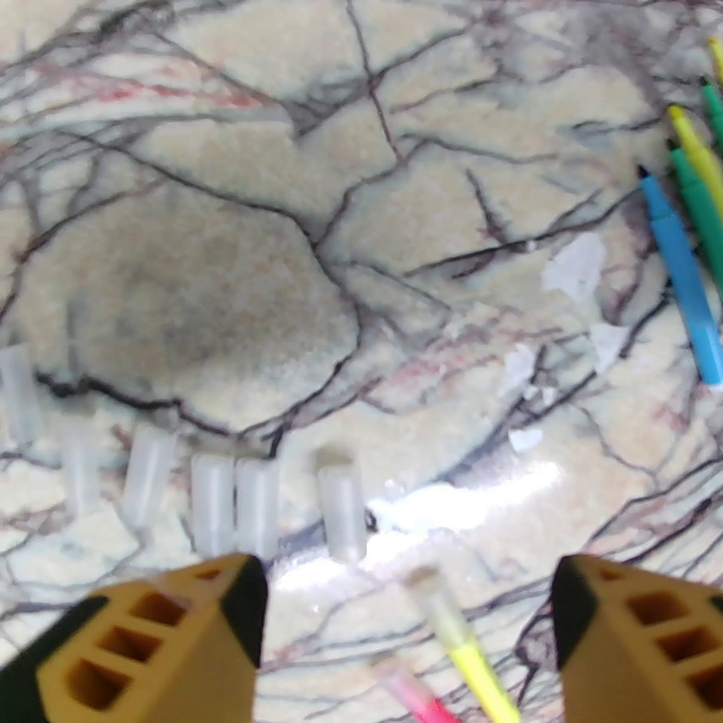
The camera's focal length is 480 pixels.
Is the arm lined up on the yellow pen at x=471, y=660, give or take 5 cm?
nope
Give the lateral move that would center the gripper on the pink pen at x=416, y=699.
right: 0.9 cm
would 5 cm of forward travel leave the gripper short of the yellow pen at x=471, y=660
nope
